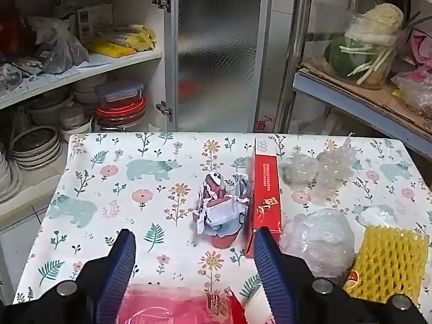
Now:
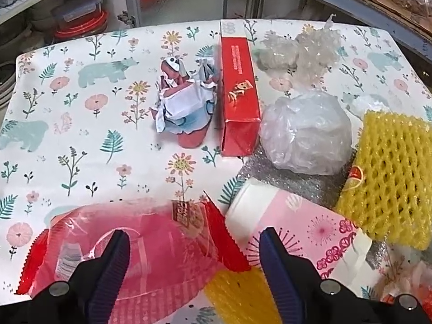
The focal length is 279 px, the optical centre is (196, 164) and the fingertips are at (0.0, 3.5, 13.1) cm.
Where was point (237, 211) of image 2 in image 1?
[255, 303]
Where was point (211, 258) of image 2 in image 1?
out of view
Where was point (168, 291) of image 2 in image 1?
out of view
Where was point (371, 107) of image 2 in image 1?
[377, 218]
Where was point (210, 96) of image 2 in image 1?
[243, 209]
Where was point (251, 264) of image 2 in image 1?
out of view
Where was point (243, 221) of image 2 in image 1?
[259, 311]
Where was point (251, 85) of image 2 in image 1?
[276, 201]
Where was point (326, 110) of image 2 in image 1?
[333, 226]
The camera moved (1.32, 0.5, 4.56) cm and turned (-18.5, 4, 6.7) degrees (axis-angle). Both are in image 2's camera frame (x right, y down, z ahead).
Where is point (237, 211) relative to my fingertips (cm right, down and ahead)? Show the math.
In image 1: (255, 303)
Lens distortion: too large to triangulate
Depth by eye ≈ 15.3 cm
Right of the camera = (x − centre x) × depth / focal length = (237 − 196) × 15.3 / 279 = 2.2 cm
Down from the camera = (y − centre y) × depth / focal length = (211 − 164) × 15.3 / 279 = 2.6 cm
Offset = (right, down, depth) − fingertips = (2.2, 2.6, 15.3) − (0.0, 3.5, 13.1) = (2.2, -0.9, 2.2) cm
Would the fingertips close on that exact spot? no
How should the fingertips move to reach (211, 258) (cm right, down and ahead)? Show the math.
In image 1: out of view, so can't triangulate
Depth by eye ≈ 14.1 cm
Right of the camera ≈ 0.8 cm
Down from the camera ≈ 5.0 cm
Offset = (right, down, depth) − fingertips = (0.8, 5.0, 14.1) − (0.0, 3.5, 13.1) = (0.8, 1.5, 1.0) cm
Would the fingertips close on that exact spot? maybe
